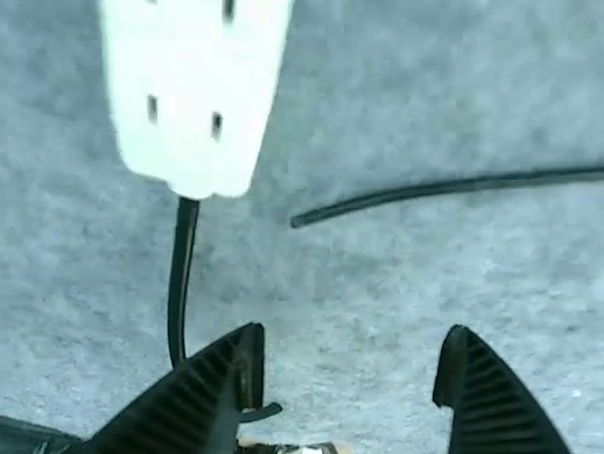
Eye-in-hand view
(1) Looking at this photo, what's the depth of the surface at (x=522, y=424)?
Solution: 0.088m
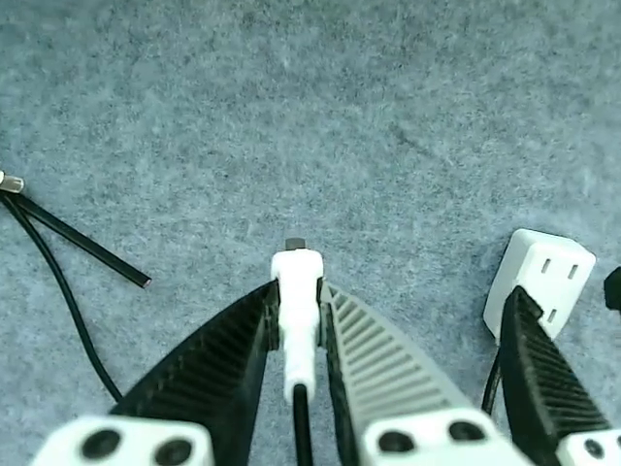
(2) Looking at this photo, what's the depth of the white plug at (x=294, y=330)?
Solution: 0.123m
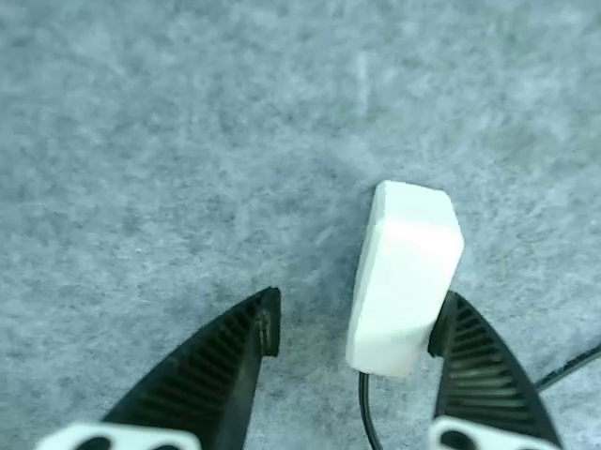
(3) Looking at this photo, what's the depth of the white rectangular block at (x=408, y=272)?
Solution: 0.111m
